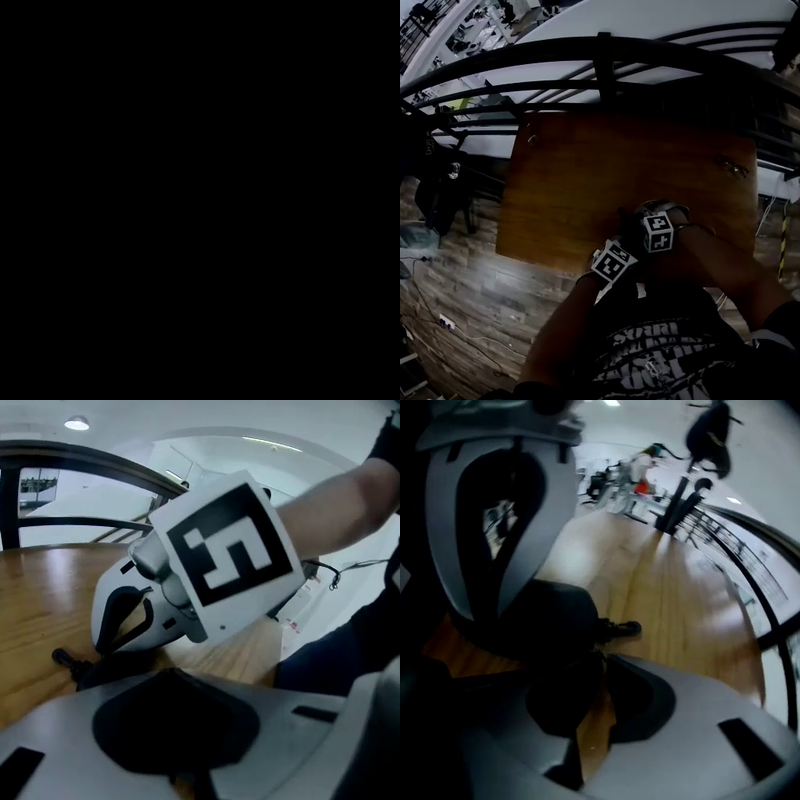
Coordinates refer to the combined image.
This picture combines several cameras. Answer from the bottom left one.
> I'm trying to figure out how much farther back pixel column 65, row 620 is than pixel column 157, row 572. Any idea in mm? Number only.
31
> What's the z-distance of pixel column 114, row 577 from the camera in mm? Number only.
113
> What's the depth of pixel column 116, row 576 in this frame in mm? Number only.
113
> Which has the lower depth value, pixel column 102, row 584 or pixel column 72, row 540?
pixel column 102, row 584
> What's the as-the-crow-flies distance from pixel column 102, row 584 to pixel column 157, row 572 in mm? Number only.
69
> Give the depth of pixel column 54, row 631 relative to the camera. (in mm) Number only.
106
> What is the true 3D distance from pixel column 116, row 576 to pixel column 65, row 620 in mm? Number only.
110
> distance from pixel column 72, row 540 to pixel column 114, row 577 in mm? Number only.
2026
